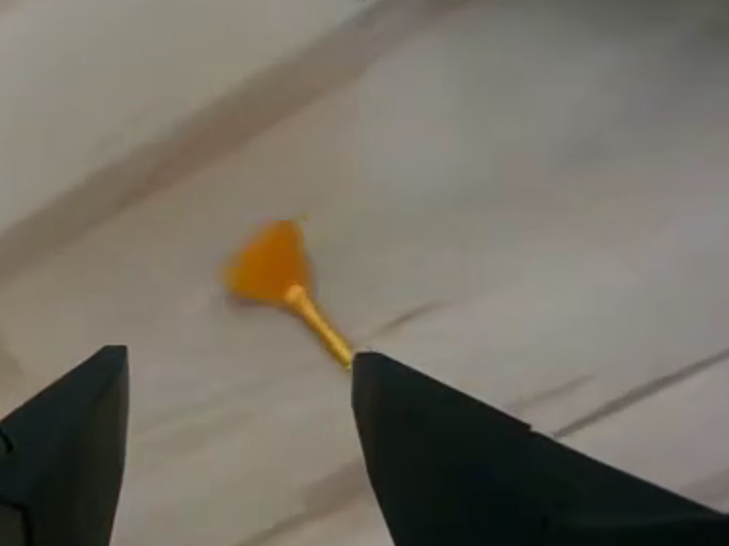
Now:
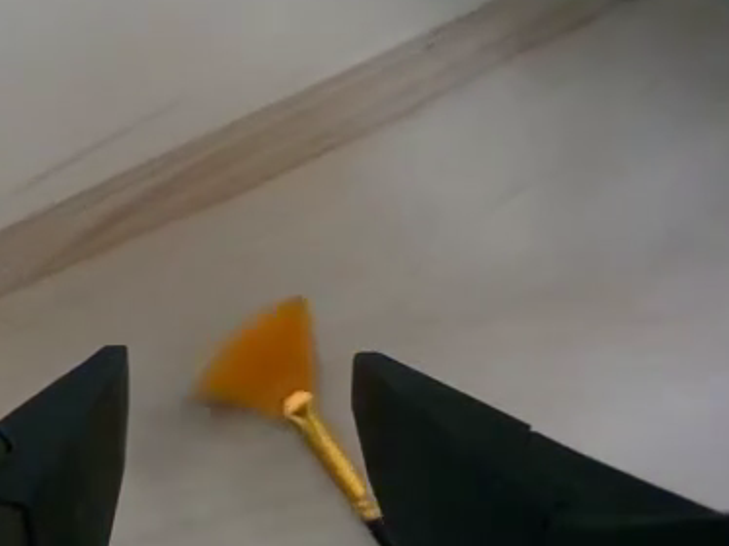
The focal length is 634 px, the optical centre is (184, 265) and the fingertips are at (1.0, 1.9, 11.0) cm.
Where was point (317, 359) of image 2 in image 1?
[307, 261]
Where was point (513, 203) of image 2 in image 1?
[439, 135]
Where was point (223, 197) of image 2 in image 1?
[231, 149]
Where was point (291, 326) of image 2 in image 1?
[285, 239]
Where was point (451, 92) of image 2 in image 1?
[388, 53]
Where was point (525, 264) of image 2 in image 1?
[455, 178]
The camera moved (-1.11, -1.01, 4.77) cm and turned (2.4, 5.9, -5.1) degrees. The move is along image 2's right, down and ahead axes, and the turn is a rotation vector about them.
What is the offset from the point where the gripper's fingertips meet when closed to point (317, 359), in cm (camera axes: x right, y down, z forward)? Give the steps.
Match in image 1: (307, 261)
Lens distortion: small
With the camera's turn undone = (307, 261) rotated by (-2.4, -5.9, 5.1) degrees = (239, 295)
Parallax in x = 239 − 317 = -78 px
Pixels from centre = 239 − 184 = 55 px
Depth = (focal length × move right − pixels from centre × move ahead) ÷ parallax = (634 × (-1.11) − 55 × 4.77) ÷ (-78) = (-703.74 − 262.35) ÷ (-78) = -966.09 ÷ (-78) = 12.4 cm
Right of the camera = (x − centre x) × depth ÷ focal length = (317 − 184) × 12.4 ÷ 634 = 2.6 cm
Down from the camera = (y − centre y) × depth ÷ focal length = (359 − 265) × 12.4 ÷ 634 = 1.8 cm
Offset = (right, down, depth) − fingertips = (2.6, 1.8, 12.4) − (1.0, 1.9, 11.0) = (1.6, -0.1, 1.4) cm
Would closing now pinch that exact spot? maybe
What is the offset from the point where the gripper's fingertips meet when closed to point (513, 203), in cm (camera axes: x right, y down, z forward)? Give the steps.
Match in image 1: (439, 135)
Lens distortion: small
With the camera's turn undone = (439, 135) rotated by (-2.4, -5.9, 5.1) degrees = (373, 186)
Parallax in x = 373 − 513 = -140 px
Pixels from centre = 373 − 184 = 189 px
Depth = (focal length × move right − pixels from centre × move ahead) ÷ parallax = (634 × (-1.11) − 189 × 4.77) ÷ (-140) = (-703.74 − 901.53) ÷ (-140) = -1605.27 ÷ (-140) = 11.5 cm
Right of the camera = (x − centre x) × depth ÷ focal length = (513 − 184) × 11.5 ÷ 634 = 6.0 cm
Down from the camera = (y − centre y) × depth ÷ focal length = (203 − 265) × 11.5 ÷ 634 = -1.1 cm
Offset = (right, down, depth) − fingertips = (6.0, -1.1, 11.5) − (1.0, 1.9, 11.0) = (5.0, -3.0, 0.5) cm
Would closing now pinch that exact spot? no
